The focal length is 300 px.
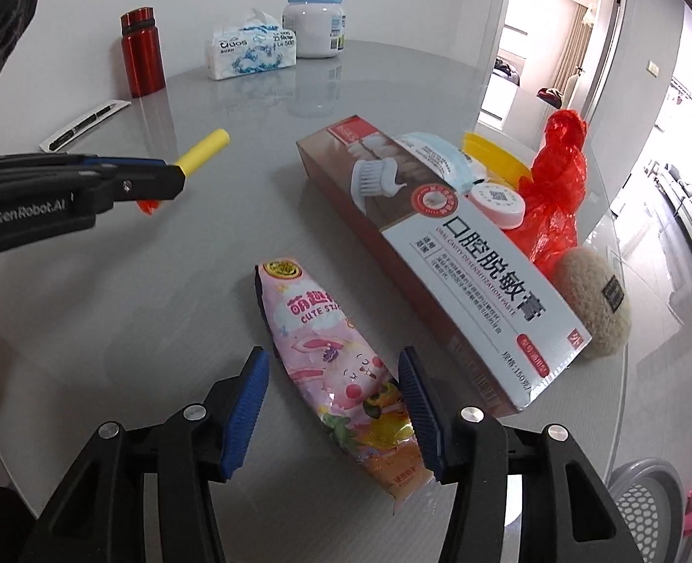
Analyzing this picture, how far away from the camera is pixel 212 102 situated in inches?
13.24

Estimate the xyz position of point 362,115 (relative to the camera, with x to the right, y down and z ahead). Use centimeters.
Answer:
(2.2, -19.8, 32.1)

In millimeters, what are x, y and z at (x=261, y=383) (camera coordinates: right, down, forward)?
(-31, 38, 105)

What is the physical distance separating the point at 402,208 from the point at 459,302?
0.057 metres

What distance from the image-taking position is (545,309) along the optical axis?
11.1cm

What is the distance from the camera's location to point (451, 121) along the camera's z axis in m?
0.351

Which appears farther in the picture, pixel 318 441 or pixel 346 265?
pixel 346 265

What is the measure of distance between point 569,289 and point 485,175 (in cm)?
10.3

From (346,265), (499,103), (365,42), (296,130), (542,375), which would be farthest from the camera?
(365,42)

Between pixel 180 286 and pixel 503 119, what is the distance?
526 mm

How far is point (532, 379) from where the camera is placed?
0.099 m

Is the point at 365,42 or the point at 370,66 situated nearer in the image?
the point at 370,66

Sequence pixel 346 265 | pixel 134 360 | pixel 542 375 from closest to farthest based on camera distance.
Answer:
pixel 542 375
pixel 134 360
pixel 346 265

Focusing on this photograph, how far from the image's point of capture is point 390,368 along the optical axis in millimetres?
140

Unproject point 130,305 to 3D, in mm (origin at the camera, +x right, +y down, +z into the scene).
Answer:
(-126, 13, 144)

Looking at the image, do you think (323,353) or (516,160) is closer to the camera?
(323,353)

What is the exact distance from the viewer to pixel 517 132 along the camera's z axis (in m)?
0.380

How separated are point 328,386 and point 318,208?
0.130 m

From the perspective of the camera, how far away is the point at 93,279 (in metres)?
0.151

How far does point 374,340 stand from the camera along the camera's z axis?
149 mm

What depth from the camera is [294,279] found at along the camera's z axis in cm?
13.8

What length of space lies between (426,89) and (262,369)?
20.69 inches
